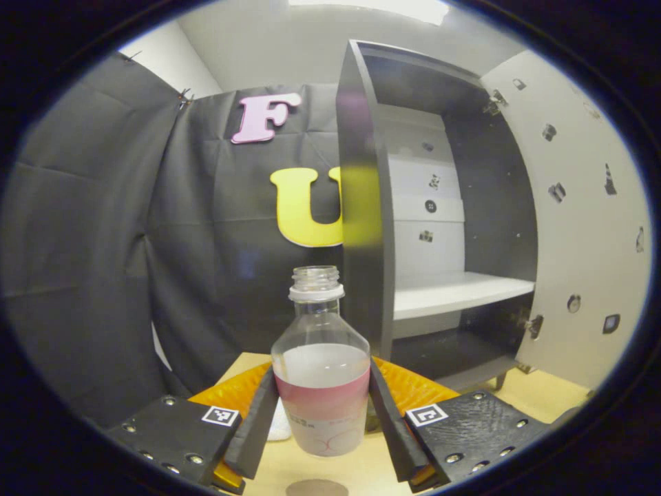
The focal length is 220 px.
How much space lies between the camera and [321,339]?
0.107 meters

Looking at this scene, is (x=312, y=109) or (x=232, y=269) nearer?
(x=232, y=269)

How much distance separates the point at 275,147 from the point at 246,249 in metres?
0.442

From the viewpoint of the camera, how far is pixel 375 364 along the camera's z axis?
0.119 meters

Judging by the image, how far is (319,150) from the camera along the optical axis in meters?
0.733

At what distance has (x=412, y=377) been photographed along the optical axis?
0.314 feet

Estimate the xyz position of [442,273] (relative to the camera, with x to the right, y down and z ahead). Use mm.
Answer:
(317, 79, 561)

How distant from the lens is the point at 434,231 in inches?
22.05

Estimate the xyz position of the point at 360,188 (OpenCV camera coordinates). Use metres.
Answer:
(0.050, -0.113, 0.353)

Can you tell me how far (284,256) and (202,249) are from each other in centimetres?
28.7

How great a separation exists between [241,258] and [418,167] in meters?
0.629

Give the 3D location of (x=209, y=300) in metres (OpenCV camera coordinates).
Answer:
(-0.408, 0.202, 0.644)

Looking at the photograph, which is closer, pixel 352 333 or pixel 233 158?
pixel 352 333

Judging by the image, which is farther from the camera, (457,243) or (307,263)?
(307,263)

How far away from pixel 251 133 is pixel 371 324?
85.1 centimetres

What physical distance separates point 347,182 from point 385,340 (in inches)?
14.20

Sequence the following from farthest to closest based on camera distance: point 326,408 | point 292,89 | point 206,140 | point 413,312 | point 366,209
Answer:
1. point 292,89
2. point 206,140
3. point 366,209
4. point 413,312
5. point 326,408

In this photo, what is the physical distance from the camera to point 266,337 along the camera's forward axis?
0.676 meters

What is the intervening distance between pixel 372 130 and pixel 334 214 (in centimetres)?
45.2

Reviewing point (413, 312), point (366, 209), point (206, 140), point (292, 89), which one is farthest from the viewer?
point (292, 89)

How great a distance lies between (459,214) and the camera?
22.31 inches

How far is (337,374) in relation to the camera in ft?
0.313

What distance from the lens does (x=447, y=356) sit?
0.408m
